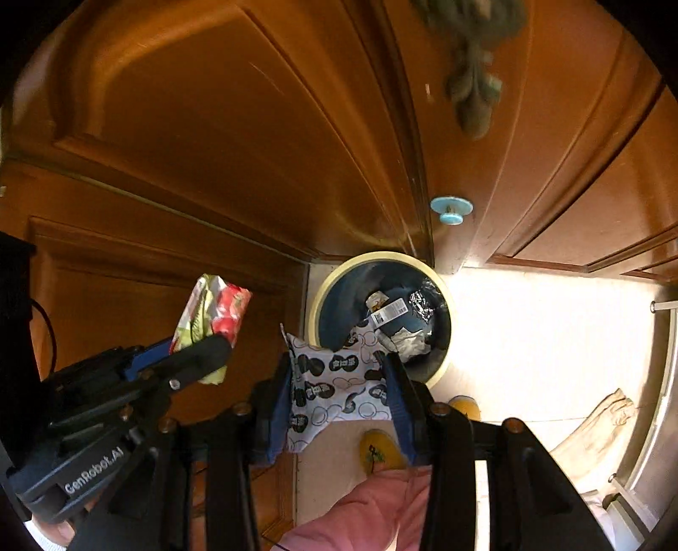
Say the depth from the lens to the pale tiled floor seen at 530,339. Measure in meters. 0.489 meters.
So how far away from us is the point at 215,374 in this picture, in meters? 0.124 meters.
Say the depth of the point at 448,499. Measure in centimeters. 4.3 centimeters.
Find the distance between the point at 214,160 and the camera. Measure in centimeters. 17.0 centimeters.
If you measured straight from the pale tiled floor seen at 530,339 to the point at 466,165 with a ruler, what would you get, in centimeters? 55.0 centimeters.
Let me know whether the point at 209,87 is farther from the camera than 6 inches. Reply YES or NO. NO.
